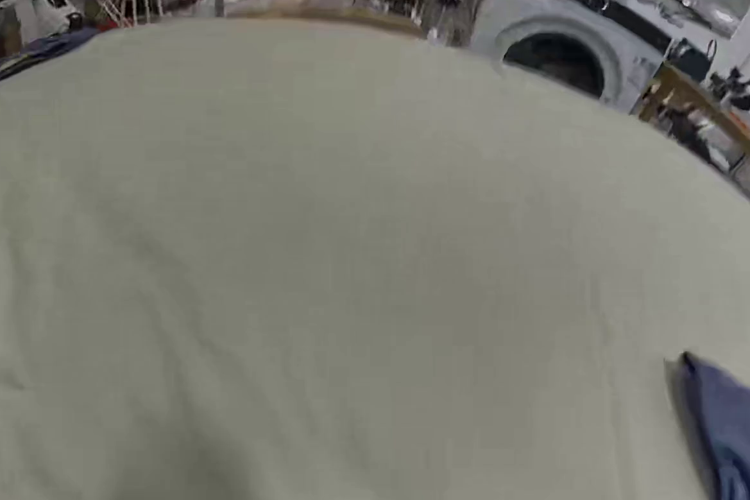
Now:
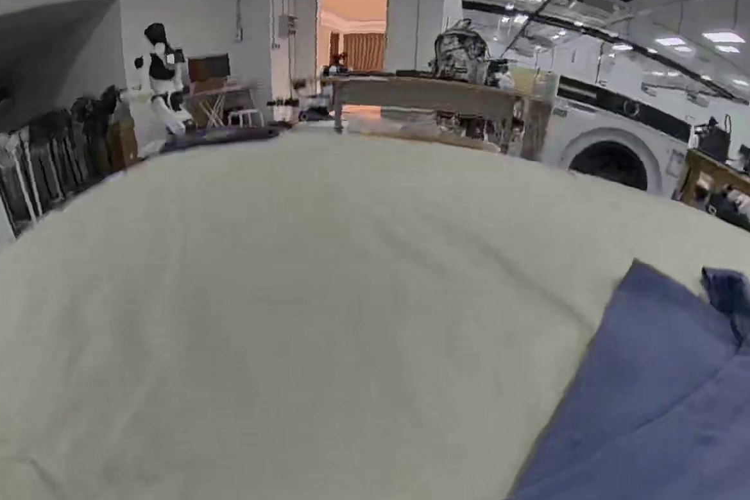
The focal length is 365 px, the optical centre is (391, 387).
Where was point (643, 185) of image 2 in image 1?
[598, 89]
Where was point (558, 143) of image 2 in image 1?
[494, 25]
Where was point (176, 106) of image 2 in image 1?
[60, 2]
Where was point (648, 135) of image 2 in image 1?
[614, 35]
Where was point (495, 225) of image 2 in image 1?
[246, 199]
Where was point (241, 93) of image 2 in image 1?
out of view
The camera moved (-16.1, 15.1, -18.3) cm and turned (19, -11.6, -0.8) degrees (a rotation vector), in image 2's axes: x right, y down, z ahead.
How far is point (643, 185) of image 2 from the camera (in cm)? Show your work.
Match in image 1: (598, 89)
Lens distortion: too large to triangulate
Depth: about 111.1 cm
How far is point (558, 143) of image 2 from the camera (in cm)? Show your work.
Match in image 1: (494, 25)
Lens distortion: too large to triangulate
Depth: about 108.9 cm
